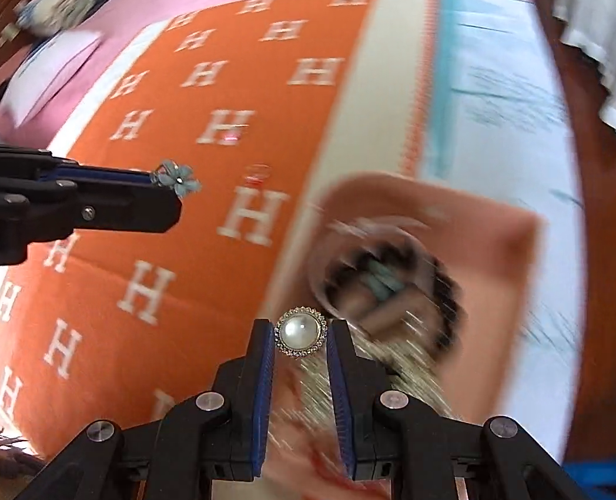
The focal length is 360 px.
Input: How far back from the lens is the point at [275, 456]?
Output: 197 millimeters
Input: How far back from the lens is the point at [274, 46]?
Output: 389 millimeters
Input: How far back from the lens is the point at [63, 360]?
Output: 271 millimeters
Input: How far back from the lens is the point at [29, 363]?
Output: 281 millimeters
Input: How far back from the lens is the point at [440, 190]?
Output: 203 millimeters
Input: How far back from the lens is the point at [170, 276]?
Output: 279 millimeters
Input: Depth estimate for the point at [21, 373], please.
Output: 279 millimeters
